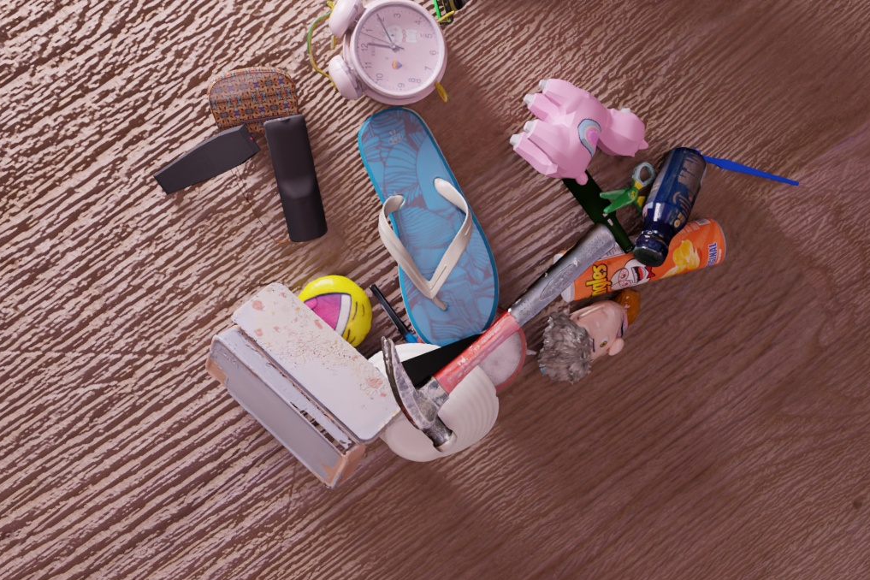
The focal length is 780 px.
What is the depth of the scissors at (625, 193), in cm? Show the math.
Edges: (603, 213), (655, 174)
Real size parallel to the image plane ≈ 8.0 cm
Apparent size = √((655 − 603)² + (213 − 174)²) = 65 px
Distance = focal length × real size / apparent size = 780 × 8.0 / 65 = 96.0 cm
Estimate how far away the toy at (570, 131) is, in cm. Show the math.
Edges: (526, 95), (645, 148)
Real size parallel to the image plane ≈ 15.6 cm
Apparent size = √((645 − 526)² + (148 − 95)²) = 130 px
Distance = focal length × real size / apparent size = 780 × 15.6 / 130 = 93.6 cm
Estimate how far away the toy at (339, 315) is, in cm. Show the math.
Edges: (308, 283), (366, 335)
Real size parallel to the image plane ≈ 9.3 cm
Apparent size = √((366 − 308)² + (335 − 283)²) = 78 px
Distance = focal length × real size / apparent size = 780 × 9.3 / 78 = 93.0 cm
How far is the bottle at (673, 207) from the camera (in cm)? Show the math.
Edges: (692, 148), (645, 265)
Real size parallel to the image plane ≈ 15.5 cm
Apparent size = √((692 − 645)² + (265 − 148)²) = 126 px
Distance = focal length × real size / apparent size = 780 × 15.5 / 126 = 96.0 cm
